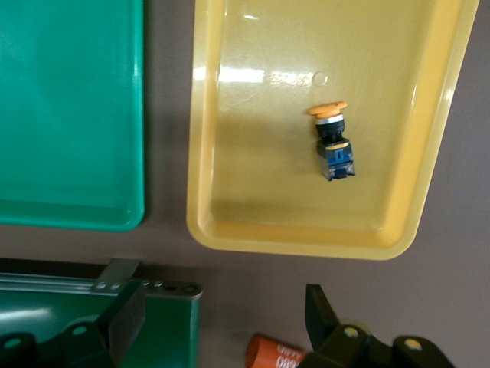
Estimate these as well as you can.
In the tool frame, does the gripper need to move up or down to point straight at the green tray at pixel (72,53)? To aim directly at the green tray at pixel (72,53), the end effector must shift, in its own frame, up.
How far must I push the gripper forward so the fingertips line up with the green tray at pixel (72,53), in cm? Still 16 cm.
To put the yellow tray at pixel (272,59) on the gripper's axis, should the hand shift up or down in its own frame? In the gripper's frame, the vertical direction toward the yellow tray at pixel (272,59) is up.
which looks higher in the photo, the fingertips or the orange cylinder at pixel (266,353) The fingertips are higher in the photo.
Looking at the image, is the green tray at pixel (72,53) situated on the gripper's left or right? It's left for the green tray at pixel (72,53).
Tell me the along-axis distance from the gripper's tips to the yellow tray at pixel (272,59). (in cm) Around 17 cm to go.
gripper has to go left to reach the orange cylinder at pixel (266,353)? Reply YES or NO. NO
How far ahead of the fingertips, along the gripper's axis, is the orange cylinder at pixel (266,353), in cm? The orange cylinder at pixel (266,353) is 19 cm ahead.
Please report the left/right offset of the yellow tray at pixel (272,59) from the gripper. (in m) 0.04 m to the right.
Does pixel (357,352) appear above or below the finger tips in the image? In the image, pixel (357,352) is below the finger tips.
